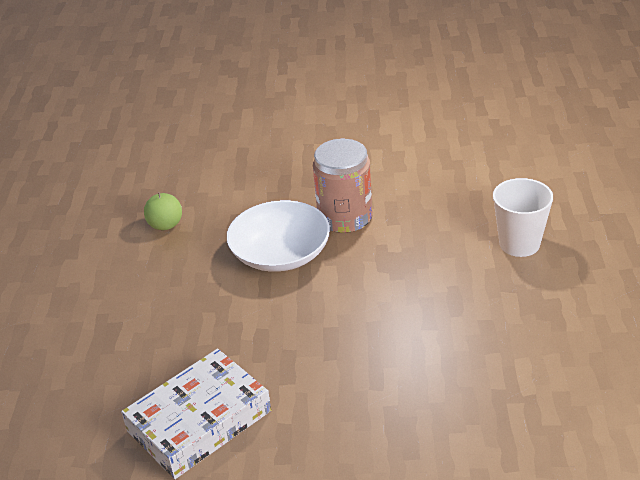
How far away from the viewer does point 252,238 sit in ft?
5.101

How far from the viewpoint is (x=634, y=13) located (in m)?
2.060

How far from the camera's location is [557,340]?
134.6 centimetres

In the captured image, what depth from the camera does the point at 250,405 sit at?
4.098ft

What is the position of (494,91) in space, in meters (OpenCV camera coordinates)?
(0.331, -0.281, 1.861)

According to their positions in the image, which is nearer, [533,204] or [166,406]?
[166,406]

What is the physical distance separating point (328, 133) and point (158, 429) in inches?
29.32

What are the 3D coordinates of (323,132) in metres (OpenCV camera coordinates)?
(0.006, -0.197, 1.794)

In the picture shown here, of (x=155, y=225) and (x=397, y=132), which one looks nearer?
(x=155, y=225)

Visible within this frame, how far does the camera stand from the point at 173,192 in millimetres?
1683

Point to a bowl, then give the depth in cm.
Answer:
[278,235], 156.4 cm

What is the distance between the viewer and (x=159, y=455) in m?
1.212

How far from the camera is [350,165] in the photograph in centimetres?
148.3

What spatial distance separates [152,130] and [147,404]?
72.6 centimetres

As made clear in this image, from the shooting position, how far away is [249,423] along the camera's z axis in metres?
1.265

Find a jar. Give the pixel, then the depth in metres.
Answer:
(343, 184), 1.495 metres

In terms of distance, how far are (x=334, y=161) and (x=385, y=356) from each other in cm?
32.3

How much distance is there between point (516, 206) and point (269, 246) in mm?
388

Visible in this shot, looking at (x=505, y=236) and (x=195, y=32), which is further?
(x=195, y=32)
